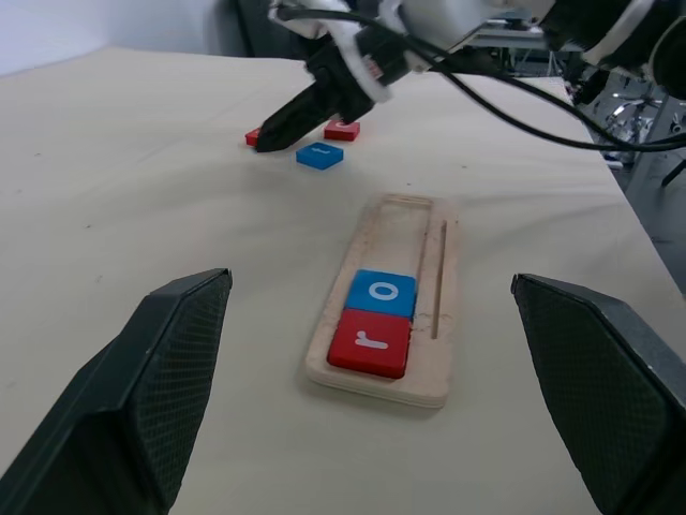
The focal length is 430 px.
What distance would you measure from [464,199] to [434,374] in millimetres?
185

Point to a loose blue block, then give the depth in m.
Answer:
(321,156), 0.369 m

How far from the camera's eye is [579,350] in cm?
7.6

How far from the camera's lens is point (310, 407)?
17.8 centimetres

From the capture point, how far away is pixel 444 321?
0.685 feet

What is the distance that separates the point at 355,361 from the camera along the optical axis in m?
0.182

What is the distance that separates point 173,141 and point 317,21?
0.212m

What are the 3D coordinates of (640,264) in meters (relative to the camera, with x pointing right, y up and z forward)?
(0.188, -0.003, 0.265)

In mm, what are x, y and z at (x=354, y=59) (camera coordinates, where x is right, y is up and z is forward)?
(7, 136, 287)

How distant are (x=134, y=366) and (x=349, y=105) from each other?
0.974ft

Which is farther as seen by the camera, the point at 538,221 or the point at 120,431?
the point at 538,221

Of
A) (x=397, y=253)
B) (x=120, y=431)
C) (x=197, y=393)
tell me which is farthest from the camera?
(x=397, y=253)

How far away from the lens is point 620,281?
0.250 metres

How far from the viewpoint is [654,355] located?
0.063m

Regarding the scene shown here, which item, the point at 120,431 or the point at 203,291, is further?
the point at 203,291

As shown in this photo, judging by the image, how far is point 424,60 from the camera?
0.901ft

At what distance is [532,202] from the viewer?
1.077 ft

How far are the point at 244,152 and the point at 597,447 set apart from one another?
1.245 feet
